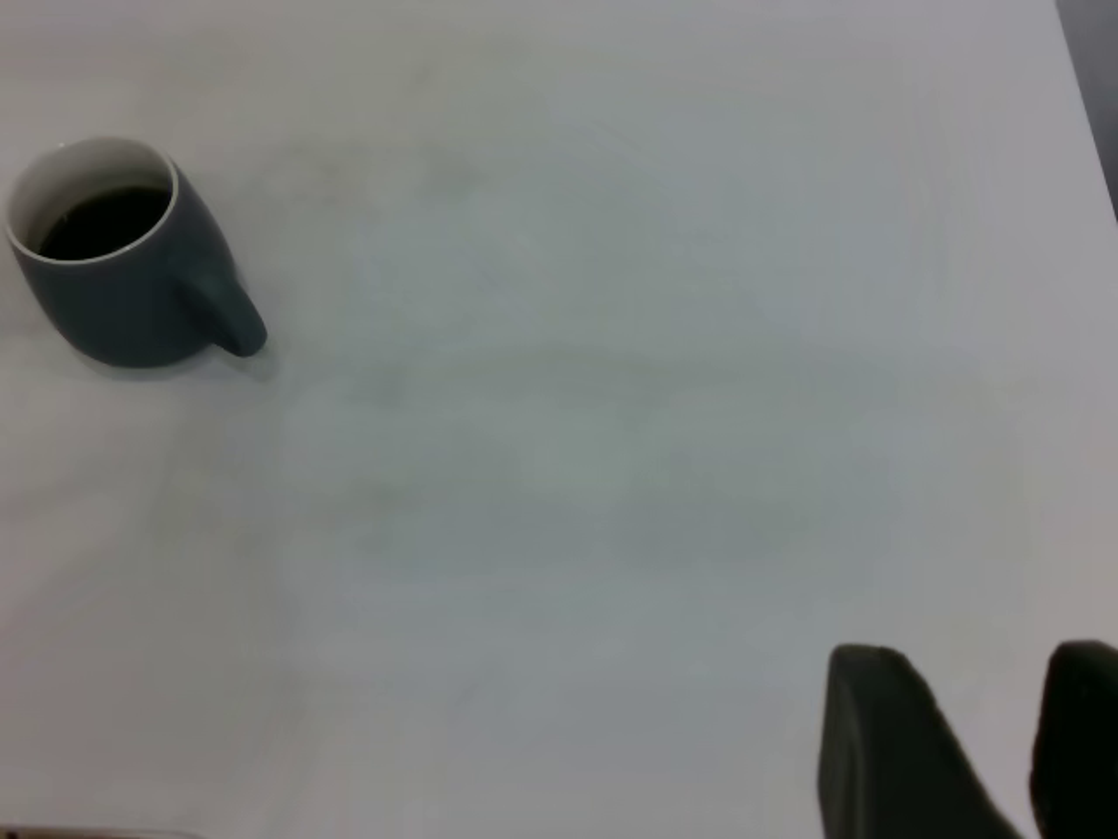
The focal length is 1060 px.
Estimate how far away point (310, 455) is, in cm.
53.0
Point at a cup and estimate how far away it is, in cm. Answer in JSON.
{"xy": [121, 263], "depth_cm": 48.7}
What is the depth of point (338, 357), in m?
0.559
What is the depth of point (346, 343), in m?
0.563
